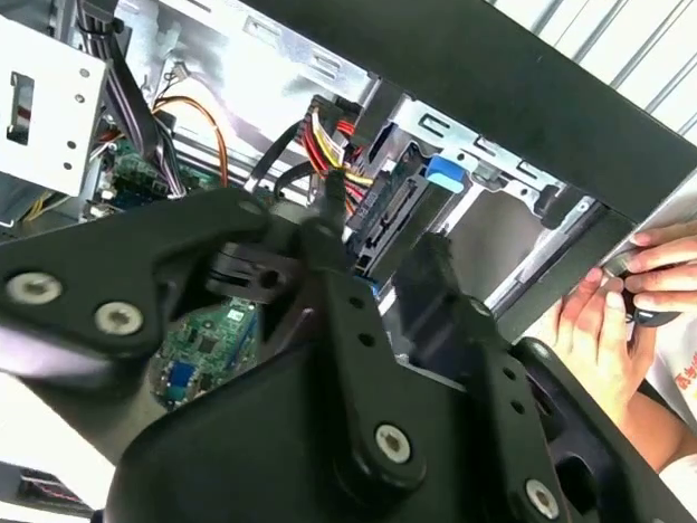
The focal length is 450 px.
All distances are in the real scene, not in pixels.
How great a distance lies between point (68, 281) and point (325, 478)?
1.88 inches

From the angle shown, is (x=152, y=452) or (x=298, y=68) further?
(x=298, y=68)

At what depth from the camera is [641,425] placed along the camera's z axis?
22.96 inches

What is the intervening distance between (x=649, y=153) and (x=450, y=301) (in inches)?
4.46

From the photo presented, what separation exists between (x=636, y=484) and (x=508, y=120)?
0.122 meters

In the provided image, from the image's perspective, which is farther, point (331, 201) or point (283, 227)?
point (331, 201)

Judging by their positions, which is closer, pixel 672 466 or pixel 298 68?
pixel 298 68

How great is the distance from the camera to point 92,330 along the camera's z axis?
0.201 feet

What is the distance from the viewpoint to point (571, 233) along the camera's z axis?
19.9 centimetres

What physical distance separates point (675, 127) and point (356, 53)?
1.098 feet

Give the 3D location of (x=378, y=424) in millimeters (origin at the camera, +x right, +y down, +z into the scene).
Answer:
(4, 24, 66)

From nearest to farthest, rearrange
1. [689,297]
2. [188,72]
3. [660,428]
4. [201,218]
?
[201,218] < [188,72] < [689,297] < [660,428]

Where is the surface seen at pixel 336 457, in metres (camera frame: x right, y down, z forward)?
(-0.002, 0.028, 0.064)

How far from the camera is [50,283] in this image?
0.064 meters

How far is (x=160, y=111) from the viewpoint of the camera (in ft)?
1.043

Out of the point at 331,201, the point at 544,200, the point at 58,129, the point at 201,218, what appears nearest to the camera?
the point at 201,218

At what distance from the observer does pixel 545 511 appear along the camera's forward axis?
6.6 centimetres

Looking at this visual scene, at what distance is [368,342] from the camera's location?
8.2 centimetres

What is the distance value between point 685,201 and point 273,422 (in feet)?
1.514

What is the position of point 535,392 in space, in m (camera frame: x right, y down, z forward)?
(0.046, 0.032, 0.109)

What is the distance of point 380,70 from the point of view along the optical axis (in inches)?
5.90

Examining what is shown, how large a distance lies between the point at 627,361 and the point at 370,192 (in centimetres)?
36.1

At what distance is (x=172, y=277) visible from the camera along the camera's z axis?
86 mm
